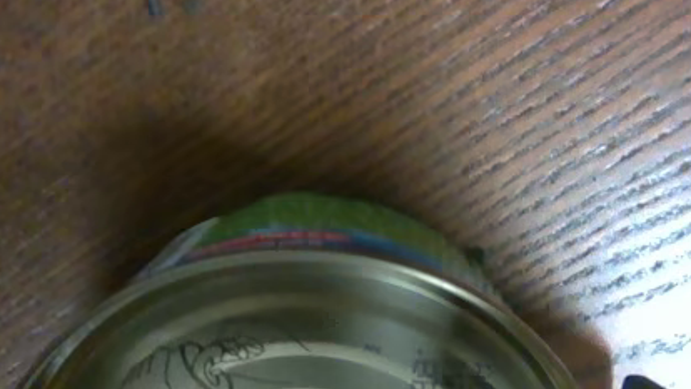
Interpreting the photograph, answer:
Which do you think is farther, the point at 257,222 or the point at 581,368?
the point at 581,368

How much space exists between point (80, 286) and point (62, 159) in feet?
0.073

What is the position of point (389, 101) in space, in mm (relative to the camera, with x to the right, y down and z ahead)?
(7, -15, 87)

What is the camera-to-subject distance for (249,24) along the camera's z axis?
0.084 metres

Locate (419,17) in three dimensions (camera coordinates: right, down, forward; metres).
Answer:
(0.012, -0.027, 0.084)

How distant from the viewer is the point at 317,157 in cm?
8.9

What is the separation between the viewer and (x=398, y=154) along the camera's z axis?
0.089m

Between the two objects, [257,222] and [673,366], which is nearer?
[257,222]

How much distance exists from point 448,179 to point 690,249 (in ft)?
0.145

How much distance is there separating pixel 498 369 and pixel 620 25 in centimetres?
5.7

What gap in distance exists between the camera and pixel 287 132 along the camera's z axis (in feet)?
0.289

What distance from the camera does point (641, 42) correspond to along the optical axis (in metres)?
0.084

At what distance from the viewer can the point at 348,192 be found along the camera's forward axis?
90mm

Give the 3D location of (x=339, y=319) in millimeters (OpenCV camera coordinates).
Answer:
(-1, 15, 66)

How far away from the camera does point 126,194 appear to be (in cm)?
9.0

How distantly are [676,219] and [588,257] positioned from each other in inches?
0.63

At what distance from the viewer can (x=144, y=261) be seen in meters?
0.093

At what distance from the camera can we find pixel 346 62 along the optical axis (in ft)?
0.281

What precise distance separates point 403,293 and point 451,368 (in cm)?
1.2

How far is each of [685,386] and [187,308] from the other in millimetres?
90
